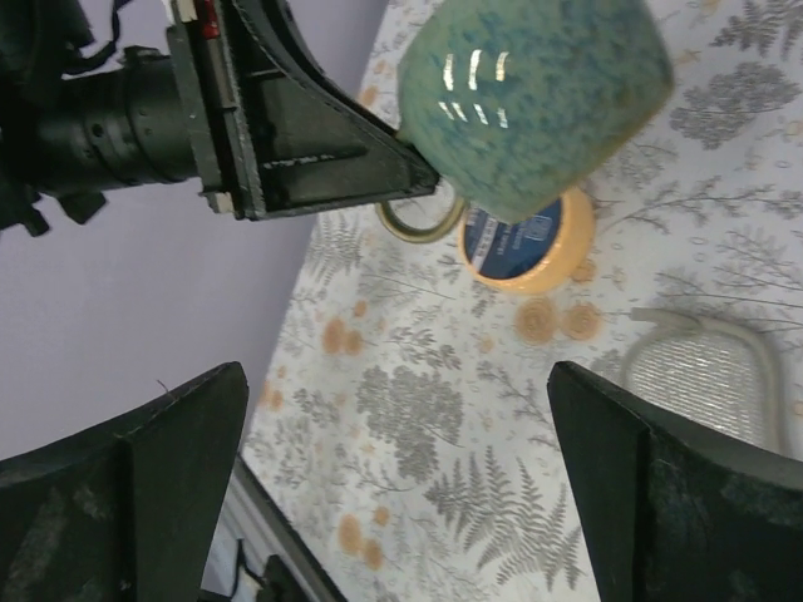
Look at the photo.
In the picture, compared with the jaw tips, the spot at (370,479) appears lower.
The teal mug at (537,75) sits 12 cm from the gripper's fingertips.
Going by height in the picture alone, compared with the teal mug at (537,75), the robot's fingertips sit lower.
